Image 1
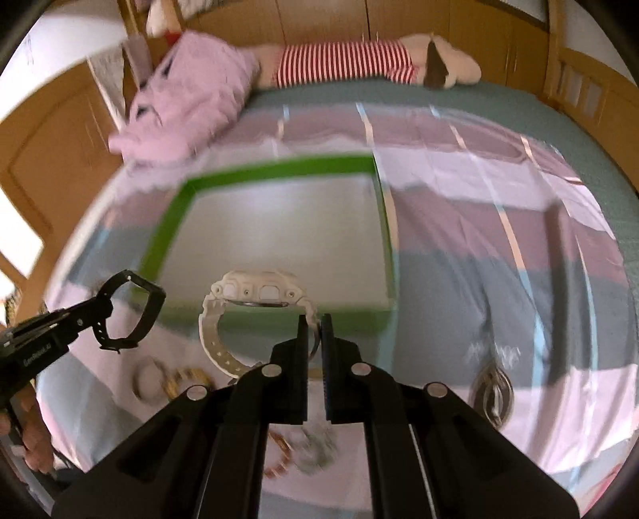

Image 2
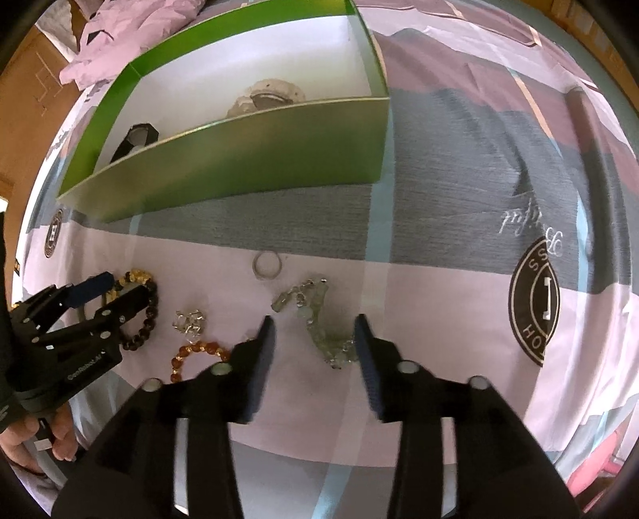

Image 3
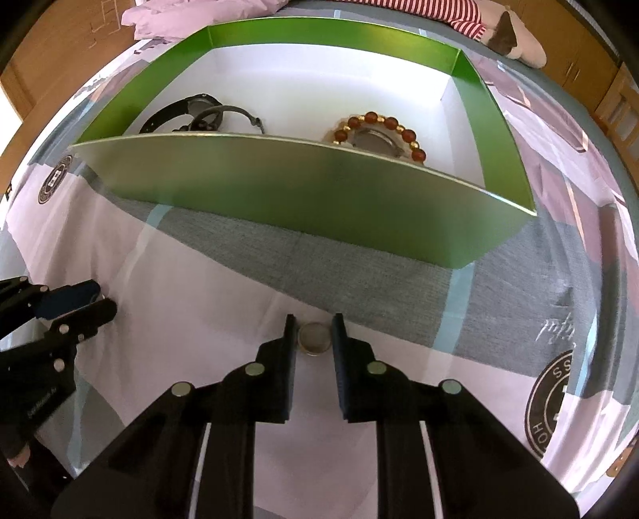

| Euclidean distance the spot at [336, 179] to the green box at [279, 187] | 2.8 cm. |
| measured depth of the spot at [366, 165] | 8.1 cm. |
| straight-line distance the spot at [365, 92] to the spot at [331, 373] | 24.6 cm. |
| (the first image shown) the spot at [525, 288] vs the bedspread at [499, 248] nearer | The spot at [525, 288]. |
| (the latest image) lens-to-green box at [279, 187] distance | 10.7 cm. |
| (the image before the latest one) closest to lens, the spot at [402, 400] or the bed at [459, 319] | The spot at [402, 400]. |
